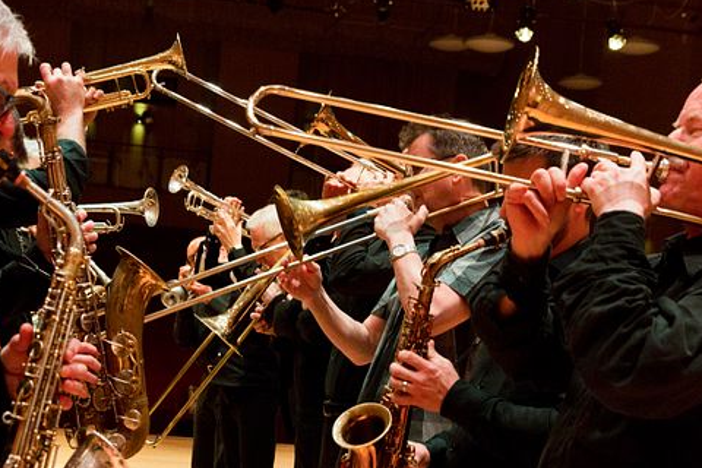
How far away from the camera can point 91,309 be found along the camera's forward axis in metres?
3.08

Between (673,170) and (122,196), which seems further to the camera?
(122,196)

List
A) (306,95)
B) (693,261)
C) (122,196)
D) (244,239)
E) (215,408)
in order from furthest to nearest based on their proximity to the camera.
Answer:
1. (122,196)
2. (244,239)
3. (215,408)
4. (306,95)
5. (693,261)

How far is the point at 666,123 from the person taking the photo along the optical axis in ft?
43.9

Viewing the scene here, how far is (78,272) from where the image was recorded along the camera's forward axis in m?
2.44

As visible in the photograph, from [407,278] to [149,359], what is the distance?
938cm

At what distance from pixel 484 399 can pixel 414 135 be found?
1.45m

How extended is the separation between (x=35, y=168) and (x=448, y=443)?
154 centimetres

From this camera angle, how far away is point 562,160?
8.46 ft

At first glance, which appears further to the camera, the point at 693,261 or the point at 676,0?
the point at 676,0

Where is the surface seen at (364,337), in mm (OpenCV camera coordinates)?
(43, 319, 3553)

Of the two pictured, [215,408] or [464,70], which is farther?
[464,70]

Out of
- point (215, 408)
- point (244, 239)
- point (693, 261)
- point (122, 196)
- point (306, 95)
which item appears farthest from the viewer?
point (122, 196)

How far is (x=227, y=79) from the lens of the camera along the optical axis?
512 inches

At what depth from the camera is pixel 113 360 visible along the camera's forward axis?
331 centimetres

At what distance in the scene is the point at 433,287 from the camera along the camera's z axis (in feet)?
9.45

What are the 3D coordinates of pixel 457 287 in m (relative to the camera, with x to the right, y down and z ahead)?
(0.28, 0.14, 3.09)

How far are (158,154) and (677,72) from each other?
594 centimetres

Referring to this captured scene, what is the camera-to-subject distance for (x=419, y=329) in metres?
2.88

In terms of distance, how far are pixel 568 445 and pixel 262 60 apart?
11314 millimetres

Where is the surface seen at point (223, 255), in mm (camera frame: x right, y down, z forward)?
(-608, 100, 5433)

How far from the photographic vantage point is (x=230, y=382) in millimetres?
5104

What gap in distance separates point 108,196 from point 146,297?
930 centimetres
